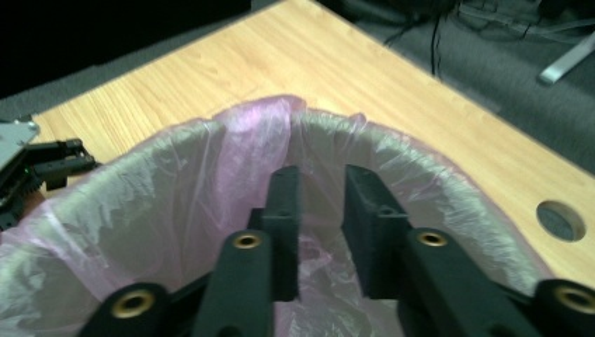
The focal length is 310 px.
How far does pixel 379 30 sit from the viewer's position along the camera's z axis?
5.264 ft

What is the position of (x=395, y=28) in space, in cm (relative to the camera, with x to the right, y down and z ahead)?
(52.1, -74.1, 161.2)

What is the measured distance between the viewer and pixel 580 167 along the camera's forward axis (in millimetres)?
1143

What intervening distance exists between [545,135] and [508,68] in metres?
0.40

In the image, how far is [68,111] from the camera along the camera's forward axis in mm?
430

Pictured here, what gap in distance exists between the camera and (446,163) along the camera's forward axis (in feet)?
0.47

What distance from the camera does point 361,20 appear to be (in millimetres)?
1643

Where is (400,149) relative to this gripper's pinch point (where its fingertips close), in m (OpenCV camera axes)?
(0.042, -0.016, 0.036)

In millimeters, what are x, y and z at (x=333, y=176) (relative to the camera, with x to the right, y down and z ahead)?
(20, 4, 171)

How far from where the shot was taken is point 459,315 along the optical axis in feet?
0.16

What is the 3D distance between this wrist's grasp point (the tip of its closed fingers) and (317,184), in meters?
0.07

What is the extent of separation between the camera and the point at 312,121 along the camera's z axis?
15.9 cm

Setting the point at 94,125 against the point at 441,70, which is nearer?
the point at 94,125

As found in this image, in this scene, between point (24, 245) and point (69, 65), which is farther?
point (69, 65)

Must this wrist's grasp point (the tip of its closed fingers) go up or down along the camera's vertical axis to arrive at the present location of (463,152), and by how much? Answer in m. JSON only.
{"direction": "up", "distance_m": 0.027}

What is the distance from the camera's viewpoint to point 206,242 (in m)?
0.18

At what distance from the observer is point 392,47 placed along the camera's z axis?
1.54m

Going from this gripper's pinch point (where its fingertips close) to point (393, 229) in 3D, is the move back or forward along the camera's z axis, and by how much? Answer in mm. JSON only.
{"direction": "back", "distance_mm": 38}

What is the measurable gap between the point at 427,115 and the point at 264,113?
33.6 cm

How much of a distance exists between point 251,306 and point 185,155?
0.12 meters

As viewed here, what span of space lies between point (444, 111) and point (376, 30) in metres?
1.36

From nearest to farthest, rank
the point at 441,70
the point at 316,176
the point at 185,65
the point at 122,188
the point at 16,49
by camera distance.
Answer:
1. the point at 122,188
2. the point at 316,176
3. the point at 185,65
4. the point at 16,49
5. the point at 441,70

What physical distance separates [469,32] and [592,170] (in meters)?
0.87

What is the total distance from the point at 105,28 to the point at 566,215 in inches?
60.41

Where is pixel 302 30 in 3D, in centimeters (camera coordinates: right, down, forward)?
(1.0, -24.0, 52.8)

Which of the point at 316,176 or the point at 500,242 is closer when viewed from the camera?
the point at 500,242

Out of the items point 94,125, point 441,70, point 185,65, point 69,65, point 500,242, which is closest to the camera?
point 500,242
